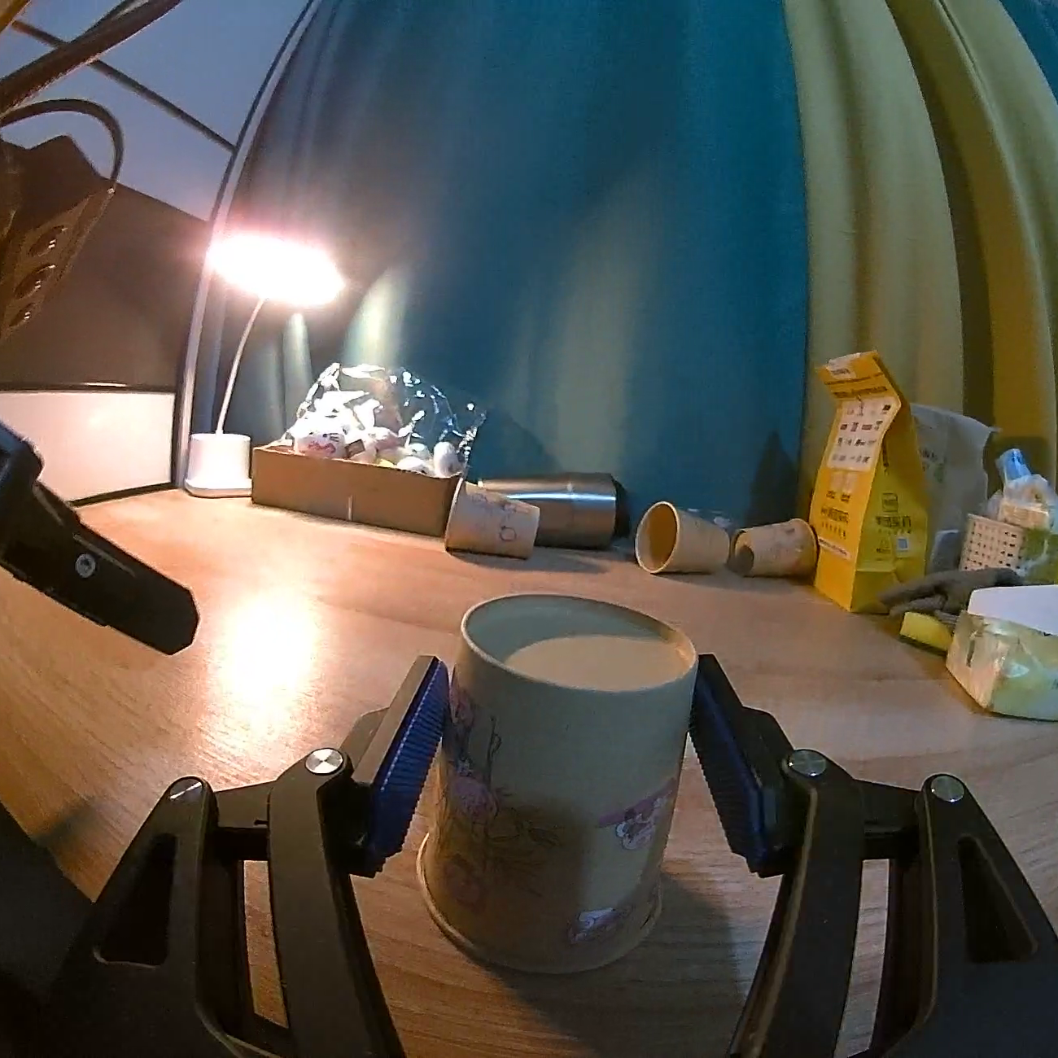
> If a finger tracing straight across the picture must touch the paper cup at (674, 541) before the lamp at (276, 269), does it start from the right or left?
right
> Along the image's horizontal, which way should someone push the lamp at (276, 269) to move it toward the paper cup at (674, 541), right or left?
right
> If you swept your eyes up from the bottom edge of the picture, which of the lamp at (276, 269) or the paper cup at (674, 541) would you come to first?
the paper cup
